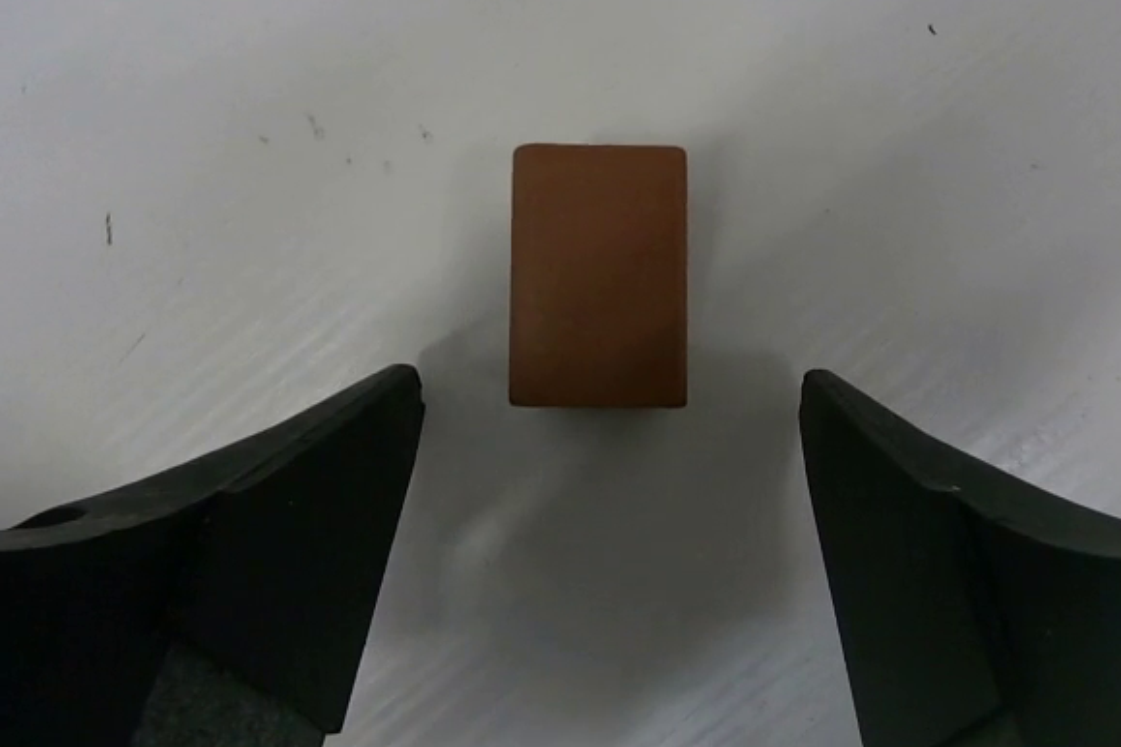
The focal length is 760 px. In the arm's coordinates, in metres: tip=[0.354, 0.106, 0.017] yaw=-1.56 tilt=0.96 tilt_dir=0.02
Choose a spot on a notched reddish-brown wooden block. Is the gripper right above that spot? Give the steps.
Notched reddish-brown wooden block: pixel (601, 209)
Spot straight below the gripper: (607, 387)
Gap right in the image ~ 0.000 m
Gap up in the image ~ 0.031 m
Image right, in the arm's axes = (cos(yaw), sin(yaw)) = (cos(-1.56), sin(-1.56)) = (0.011, -1.000)
Image up, in the arm's axes = (-sin(yaw), cos(yaw)) = (1.000, 0.011)
Move = gap right * image right + gap up * image up = 0.000 * (0.011, -1.000) + 0.031 * (1.000, 0.011) = (0.031, 0.000) m
New position = tip + move = (0.354, 0.106) + (0.031, 0.000) = (0.385, 0.106) m
Distance to move = sqrt(0.031**2 + 0.000**2) = 0.031 m
Lined up (within 0.02 m)? 0.031 >= 0.02, so no
